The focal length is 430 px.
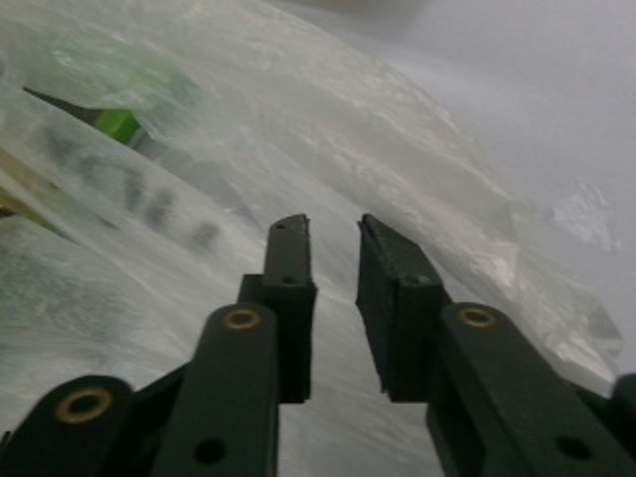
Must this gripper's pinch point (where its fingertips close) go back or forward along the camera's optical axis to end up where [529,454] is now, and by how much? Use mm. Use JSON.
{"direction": "back", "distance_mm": 67}

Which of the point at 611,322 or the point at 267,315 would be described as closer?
the point at 267,315

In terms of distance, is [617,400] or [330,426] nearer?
[617,400]

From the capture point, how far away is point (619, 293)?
12.9 centimetres

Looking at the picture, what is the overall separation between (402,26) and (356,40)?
0.020 metres

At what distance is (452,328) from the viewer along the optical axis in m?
0.066

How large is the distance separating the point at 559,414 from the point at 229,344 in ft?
0.141

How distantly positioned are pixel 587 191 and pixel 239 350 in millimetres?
131

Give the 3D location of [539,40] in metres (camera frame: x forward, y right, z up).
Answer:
(0.167, 0.085, 0.076)

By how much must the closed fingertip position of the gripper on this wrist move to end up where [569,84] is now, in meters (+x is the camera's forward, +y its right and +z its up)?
(0.045, 0.085, 0.062)

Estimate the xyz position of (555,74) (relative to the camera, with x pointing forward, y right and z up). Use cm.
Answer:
(16.0, 8.8, 6.1)

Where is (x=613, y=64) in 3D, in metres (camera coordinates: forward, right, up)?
(0.157, 0.107, 0.063)

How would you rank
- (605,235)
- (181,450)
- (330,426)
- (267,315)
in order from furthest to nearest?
(605,235) > (330,426) > (267,315) > (181,450)

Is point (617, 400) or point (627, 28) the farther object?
point (627, 28)

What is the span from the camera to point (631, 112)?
0.488ft

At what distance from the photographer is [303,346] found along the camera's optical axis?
0.078 metres

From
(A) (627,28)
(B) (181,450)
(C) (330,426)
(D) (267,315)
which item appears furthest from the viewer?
(A) (627,28)

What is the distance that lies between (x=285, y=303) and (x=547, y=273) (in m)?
0.091

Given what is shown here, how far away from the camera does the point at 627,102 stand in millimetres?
151

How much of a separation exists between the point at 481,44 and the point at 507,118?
1.43 inches

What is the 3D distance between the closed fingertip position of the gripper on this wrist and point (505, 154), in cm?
8.0

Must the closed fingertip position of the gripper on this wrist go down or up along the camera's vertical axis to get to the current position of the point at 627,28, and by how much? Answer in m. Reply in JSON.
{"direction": "up", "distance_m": 0.084}

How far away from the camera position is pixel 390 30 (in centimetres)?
18.3

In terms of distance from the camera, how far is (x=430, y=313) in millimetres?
76

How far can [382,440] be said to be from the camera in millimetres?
107

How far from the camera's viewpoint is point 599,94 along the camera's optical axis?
0.154 meters
